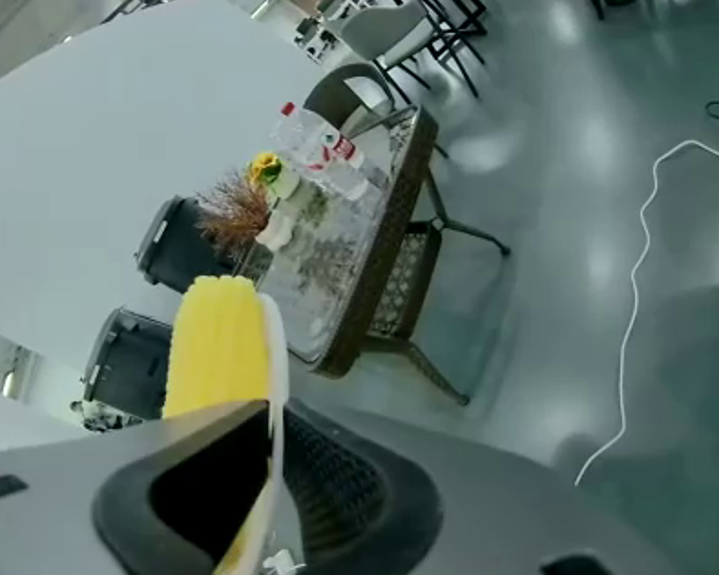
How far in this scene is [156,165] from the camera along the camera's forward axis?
1637mm

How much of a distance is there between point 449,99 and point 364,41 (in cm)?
65.7

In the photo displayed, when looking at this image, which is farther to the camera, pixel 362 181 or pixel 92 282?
pixel 92 282

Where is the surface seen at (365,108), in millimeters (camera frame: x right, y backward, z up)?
(84, -1466, 1041)

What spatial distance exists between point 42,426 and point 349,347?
185.4 cm

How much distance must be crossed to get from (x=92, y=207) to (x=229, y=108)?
1.483 m

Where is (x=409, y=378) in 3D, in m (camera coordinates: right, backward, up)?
(0.196, -1.050, -0.342)

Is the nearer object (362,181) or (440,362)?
(362,181)

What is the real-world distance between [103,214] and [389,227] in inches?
84.53

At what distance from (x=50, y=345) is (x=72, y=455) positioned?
8.420 ft

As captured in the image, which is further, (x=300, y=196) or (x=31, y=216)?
(x=31, y=216)

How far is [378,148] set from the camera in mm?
626

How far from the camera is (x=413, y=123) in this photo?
0.552 m

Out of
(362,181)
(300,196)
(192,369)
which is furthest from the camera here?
(300,196)

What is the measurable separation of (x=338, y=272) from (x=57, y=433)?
6.080 ft

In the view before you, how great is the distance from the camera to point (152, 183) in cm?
162.9

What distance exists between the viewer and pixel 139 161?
155.1 centimetres

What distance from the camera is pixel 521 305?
898 mm

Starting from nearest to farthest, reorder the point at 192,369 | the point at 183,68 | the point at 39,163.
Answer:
the point at 192,369 → the point at 39,163 → the point at 183,68

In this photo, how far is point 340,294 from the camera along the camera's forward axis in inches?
19.94

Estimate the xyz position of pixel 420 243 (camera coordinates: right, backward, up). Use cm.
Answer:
(18.7, -84.7, 13.0)

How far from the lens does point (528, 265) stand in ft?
3.053

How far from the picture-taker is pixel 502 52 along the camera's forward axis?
1363 mm
